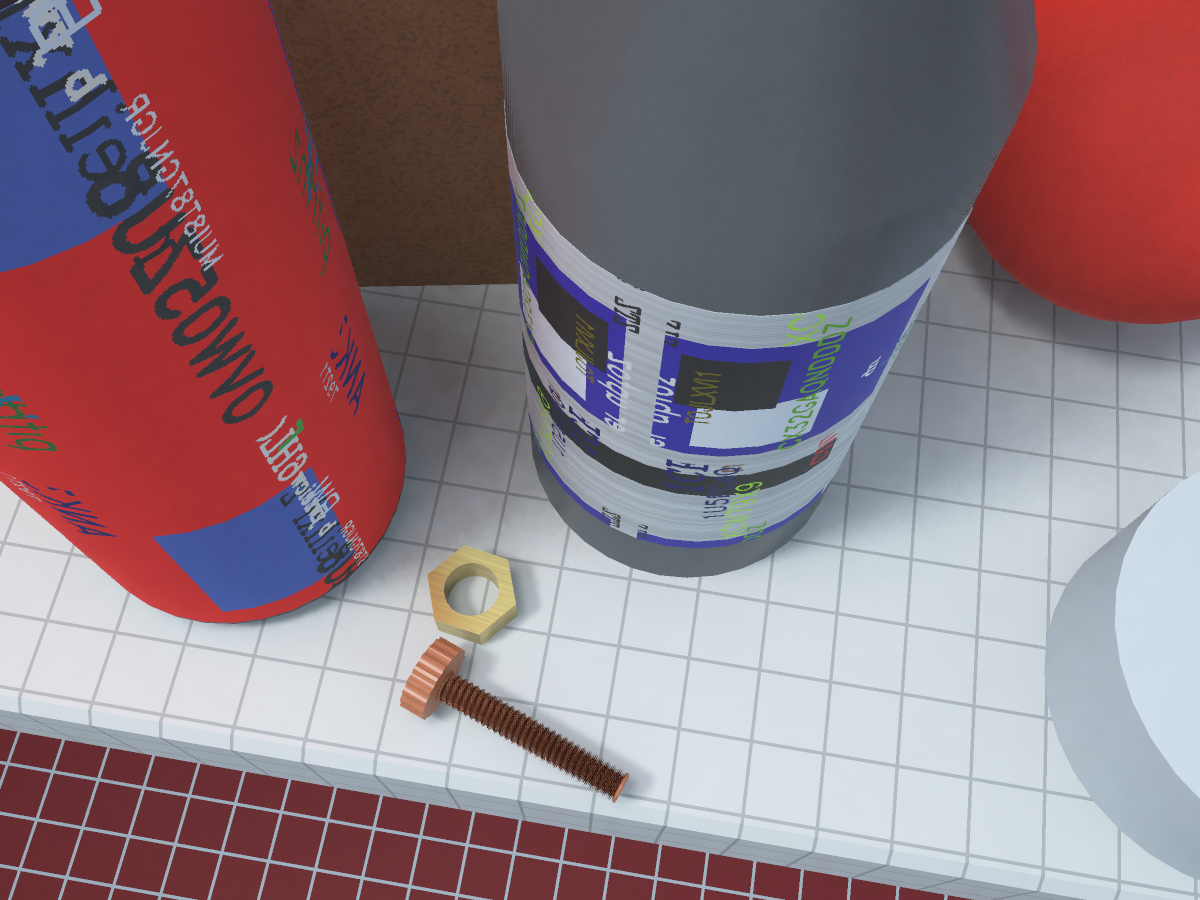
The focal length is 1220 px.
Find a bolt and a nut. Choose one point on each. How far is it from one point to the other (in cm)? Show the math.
Bolt: at (499, 717), depth ~ 18.2 cm
Nut: at (464, 569), depth ~ 19.5 cm
Difference across the image ~ 2.2 cm
Depth difference = 19.5 - 18.2 = 1.3 cm
Total distance = sqrt(difference across the image**2 + depth difference**2) = sqrt(2.2**2 + 1.3**2) = 2.6 cm
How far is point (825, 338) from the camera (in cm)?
12.8
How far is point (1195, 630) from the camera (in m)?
0.169
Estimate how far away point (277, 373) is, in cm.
13.6
